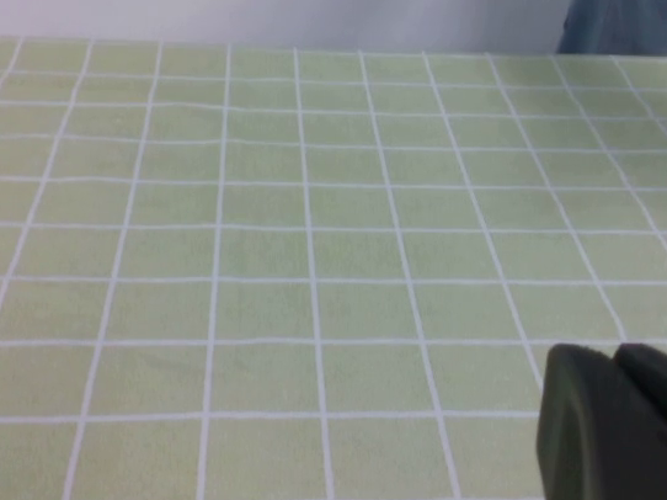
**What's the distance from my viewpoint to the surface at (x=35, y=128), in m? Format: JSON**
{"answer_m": 0.457}

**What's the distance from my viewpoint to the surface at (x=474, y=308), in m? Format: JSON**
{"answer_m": 0.369}

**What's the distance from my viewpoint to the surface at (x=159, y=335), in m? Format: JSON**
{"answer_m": 0.341}

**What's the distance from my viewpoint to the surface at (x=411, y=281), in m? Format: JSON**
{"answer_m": 0.380}

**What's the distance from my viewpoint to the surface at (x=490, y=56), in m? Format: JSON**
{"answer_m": 0.573}

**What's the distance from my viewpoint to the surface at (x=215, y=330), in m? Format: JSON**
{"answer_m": 0.346}

